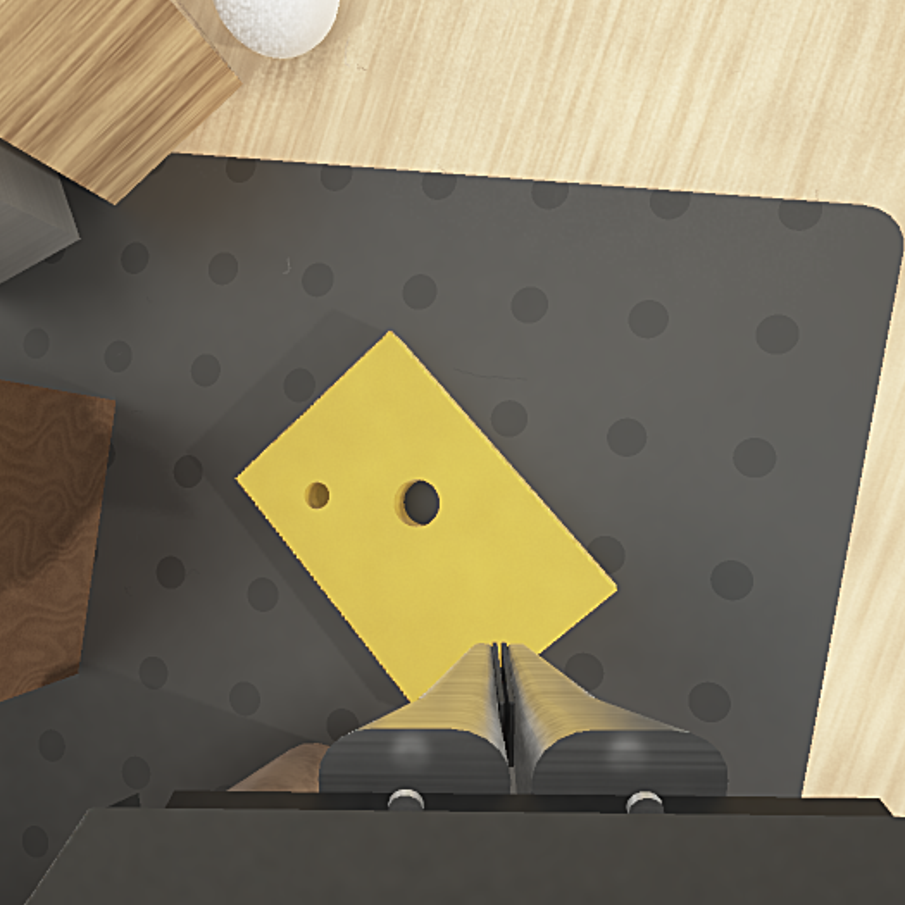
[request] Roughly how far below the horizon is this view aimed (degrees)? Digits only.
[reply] 78
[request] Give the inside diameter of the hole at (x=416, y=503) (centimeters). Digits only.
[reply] 1.4
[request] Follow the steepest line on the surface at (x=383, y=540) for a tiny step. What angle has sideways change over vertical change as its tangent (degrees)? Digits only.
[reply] 90
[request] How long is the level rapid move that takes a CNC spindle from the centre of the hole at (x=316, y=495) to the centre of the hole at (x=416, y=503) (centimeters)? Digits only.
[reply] 3.2
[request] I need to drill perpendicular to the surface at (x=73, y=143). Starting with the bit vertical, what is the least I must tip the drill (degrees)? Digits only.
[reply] 90
